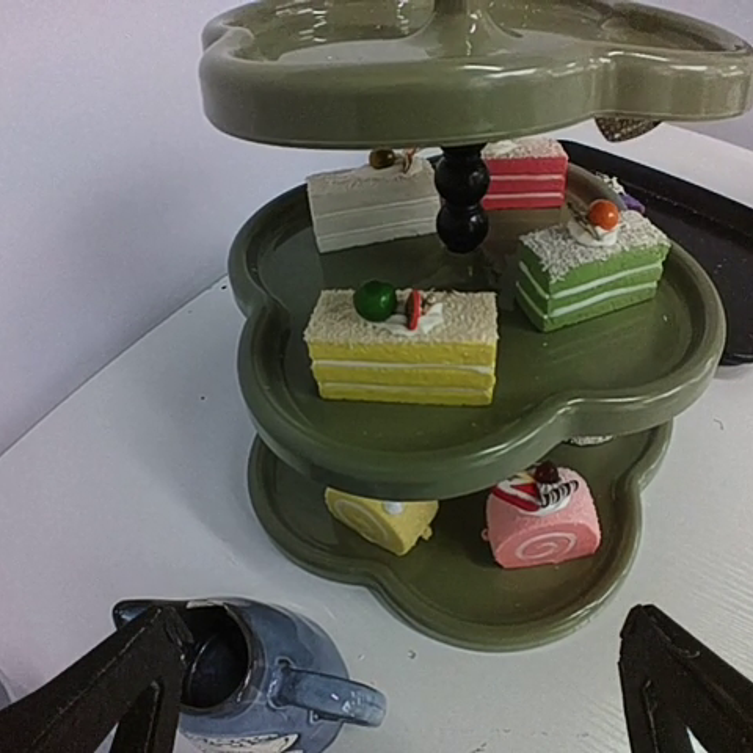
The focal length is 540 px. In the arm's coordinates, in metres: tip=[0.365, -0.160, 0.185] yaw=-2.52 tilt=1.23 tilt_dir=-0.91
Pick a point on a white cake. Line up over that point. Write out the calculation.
White cake: pixel (366, 204)
Spot straight below the gripper: (451, 736)
Error right in the picture ≈ -0.023 m
Error up in the picture ≈ 0.221 m
Picture right, in the arm's axes = (cos(yaw), sin(yaw)) = (cos(-2.52), sin(-2.52)) = (-0.813, -0.582)
Picture up, in the arm's axes = (-sin(yaw), cos(yaw)) = (0.582, -0.813)
Move = error right × picture right + error up × picture up = -0.023 × (-0.813, -0.582) + 0.221 × (0.582, -0.813) = (0.147, -0.166) m
New position = tip + move = (0.365, -0.160) + (0.147, -0.166) = (0.512, -0.326) m
Distance to move = √(0.147² + (-0.166)²) = 0.222 m
Lined up before the move (within 0.02 m)? 0.222 ≥ 0.02, so no
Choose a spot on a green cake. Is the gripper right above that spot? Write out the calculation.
Green cake: pixel (582, 270)
Spot straight below the gripper: (451, 736)
Error right in the picture ≈ 0.068 m
Error up in the picture ≈ 0.141 m
Picture right, in the arm's axes = (cos(yaw), sin(yaw)) = (cos(-2.52), sin(-2.52)) = (-0.813, -0.582)
Picture up, in the arm's axes = (-sin(yaw), cos(yaw)) = (0.582, -0.813)
Move = error right × picture right + error up × picture up = 0.068 × (-0.813, -0.582) + 0.141 × (0.582, -0.813) = (0.027, -0.154) m
New position = tip + move = (0.365, -0.160) + (0.027, -0.154) = (0.392, -0.314) m
Distance to move = √(0.027² + (-0.154)²) = 0.156 m
Lined up (within 0.02 m)? 0.156 ≥ 0.02, so no
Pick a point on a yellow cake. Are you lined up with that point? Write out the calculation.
Yellow cake: pixel (394, 526)
Spot straight below the gripper: (451, 736)
Error right in the picture ≈ -0.023 m
Error up in the picture ≈ 0.103 m
Picture right, in the arm's axes = (cos(yaw), sin(yaw)) = (cos(-2.52), sin(-2.52)) = (-0.813, -0.582)
Picture up, in the arm's axes = (-sin(yaw), cos(yaw)) = (0.582, -0.813)
Move = error right × picture right + error up × picture up = -0.023 × (-0.813, -0.582) + 0.103 × (0.582, -0.813) = (0.079, -0.070) m
New position = tip + move = (0.365, -0.160) + (0.079, -0.070) = (0.444, -0.230) m
Distance to move = √(0.079² + (-0.070)²) = 0.106 m
Lined up (within 0.02 m)? 0.106 ≥ 0.02, so no
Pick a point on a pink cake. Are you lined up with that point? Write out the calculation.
Pink cake: pixel (540, 524)
Spot straight below the gripper: (451, 736)
Error right in the picture ≈ 0.050 m
Error up in the picture ≈ 0.094 m
Picture right, in the arm's axes = (cos(yaw), sin(yaw)) = (cos(-2.52), sin(-2.52)) = (-0.813, -0.582)
Picture up, in the arm's axes = (-sin(yaw), cos(yaw)) = (0.582, -0.813)
Move = error right × picture right + error up × picture up = 0.050 × (-0.813, -0.582) + 0.094 × (0.582, -0.813) = (0.014, -0.106) m
New position = tip + move = (0.365, -0.160) + (0.014, -0.106) = (0.379, -0.266) m
Distance to move = √(0.014² + (-0.106)²) = 0.107 m
Lined up (within 0.02 m)? 0.107 ≥ 0.02, so no
